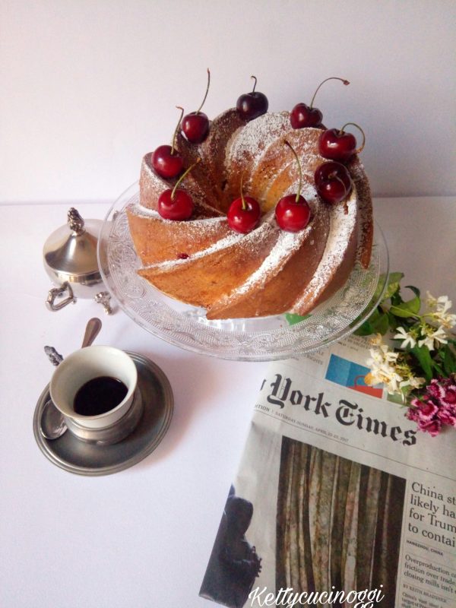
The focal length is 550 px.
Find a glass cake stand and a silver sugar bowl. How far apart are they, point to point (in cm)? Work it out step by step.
Glass cake stand: pixel (237, 329), depth ~ 54.0 cm
Silver sugar bowl: pixel (74, 262), depth ~ 59.0 cm
Difference across the image ~ 18.8 cm
Depth difference = 59.0 - 54.0 = 5.0 cm
Distance = sqrt(difference across the image**2 + depth difference**2) = sqrt(18.8**2 + 5.0**2) = 19.5 cm
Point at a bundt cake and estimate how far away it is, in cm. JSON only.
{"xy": [268, 245], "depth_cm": 49.0}
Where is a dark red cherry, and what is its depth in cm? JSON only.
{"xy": [293, 205], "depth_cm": 46.6}
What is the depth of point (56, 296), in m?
0.59
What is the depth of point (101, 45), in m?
0.56
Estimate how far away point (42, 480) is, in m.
0.51
